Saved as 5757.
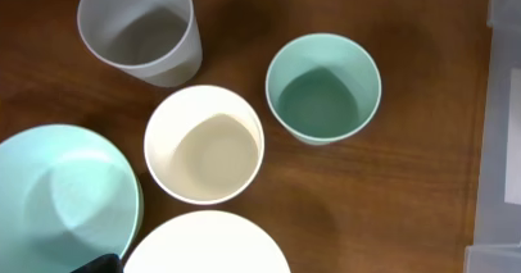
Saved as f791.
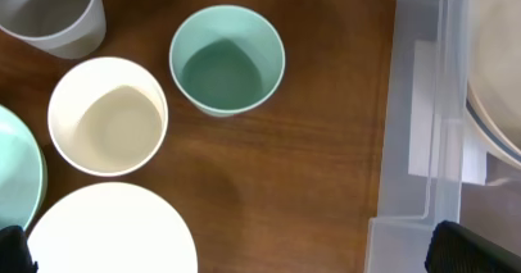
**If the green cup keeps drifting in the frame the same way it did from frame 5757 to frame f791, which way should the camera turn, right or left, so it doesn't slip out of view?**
Left

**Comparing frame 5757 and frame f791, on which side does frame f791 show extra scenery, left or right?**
Right

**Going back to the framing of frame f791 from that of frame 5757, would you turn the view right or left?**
Right

